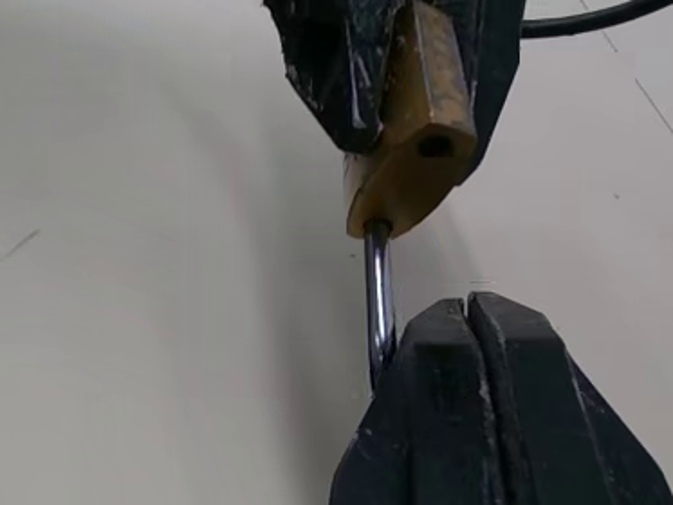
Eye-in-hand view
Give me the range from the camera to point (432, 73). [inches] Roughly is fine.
Roughly 3 inches.
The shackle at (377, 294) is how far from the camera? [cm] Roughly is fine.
Roughly 9 centimeters.
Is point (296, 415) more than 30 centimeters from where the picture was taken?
No.
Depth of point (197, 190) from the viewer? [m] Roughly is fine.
Roughly 0.28 meters.
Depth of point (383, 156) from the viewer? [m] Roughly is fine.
Roughly 0.09 meters.
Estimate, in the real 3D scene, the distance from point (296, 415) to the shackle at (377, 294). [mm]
Roughly 140 millimeters.
